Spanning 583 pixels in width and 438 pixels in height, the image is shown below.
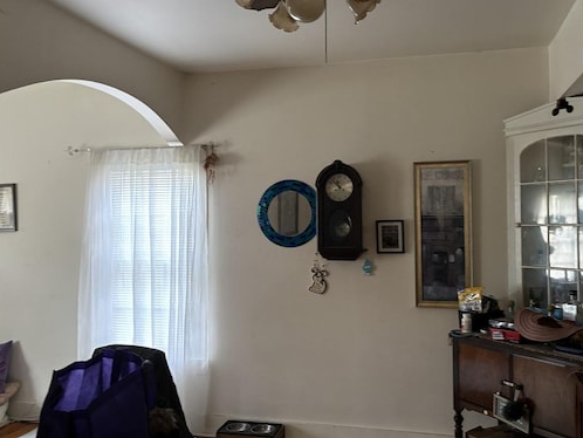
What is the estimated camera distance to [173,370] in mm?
3410

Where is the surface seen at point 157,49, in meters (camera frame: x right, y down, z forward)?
(-0.78, -0.99, 2.97)

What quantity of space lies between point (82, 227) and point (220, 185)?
3.51ft

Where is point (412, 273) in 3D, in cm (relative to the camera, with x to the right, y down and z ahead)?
(75, 33, 308)

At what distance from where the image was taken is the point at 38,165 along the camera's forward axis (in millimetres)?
3762

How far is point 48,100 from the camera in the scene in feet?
12.3

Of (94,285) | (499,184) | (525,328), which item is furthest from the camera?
(94,285)

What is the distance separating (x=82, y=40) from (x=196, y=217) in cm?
131

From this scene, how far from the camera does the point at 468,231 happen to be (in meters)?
2.95

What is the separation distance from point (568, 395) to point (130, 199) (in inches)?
111

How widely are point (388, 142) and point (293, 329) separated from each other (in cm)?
135

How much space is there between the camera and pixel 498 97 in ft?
9.71

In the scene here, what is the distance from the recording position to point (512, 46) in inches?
113

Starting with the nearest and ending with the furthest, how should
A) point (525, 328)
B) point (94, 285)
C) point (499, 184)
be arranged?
point (525, 328) → point (499, 184) → point (94, 285)

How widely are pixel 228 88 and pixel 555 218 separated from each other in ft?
7.17

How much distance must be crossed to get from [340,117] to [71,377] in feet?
7.71

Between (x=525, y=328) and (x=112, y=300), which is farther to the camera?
(x=112, y=300)

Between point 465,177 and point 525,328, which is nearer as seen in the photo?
point 525,328

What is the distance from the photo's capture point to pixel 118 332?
139 inches

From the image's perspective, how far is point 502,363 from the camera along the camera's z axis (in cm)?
244

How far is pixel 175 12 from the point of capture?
242 centimetres

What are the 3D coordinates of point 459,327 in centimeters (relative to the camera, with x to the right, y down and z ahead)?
(99, 63, 293)

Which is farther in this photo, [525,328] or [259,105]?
[259,105]
